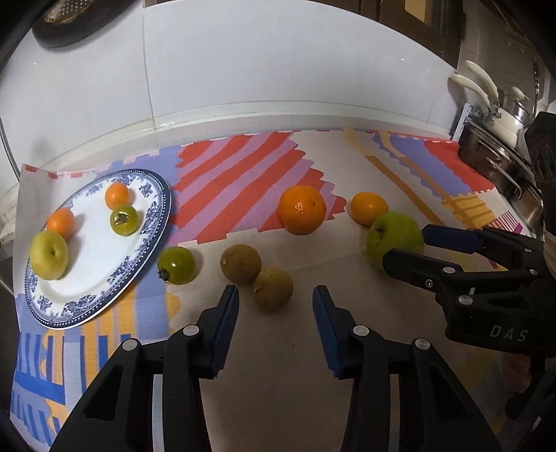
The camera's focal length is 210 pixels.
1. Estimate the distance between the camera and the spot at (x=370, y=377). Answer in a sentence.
The distance between the lens and the spot at (x=370, y=377) is 5.1cm.
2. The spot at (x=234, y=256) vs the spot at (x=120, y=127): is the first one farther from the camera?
no
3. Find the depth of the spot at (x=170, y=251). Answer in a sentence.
The spot at (x=170, y=251) lies at roughly 13.9cm from the camera.
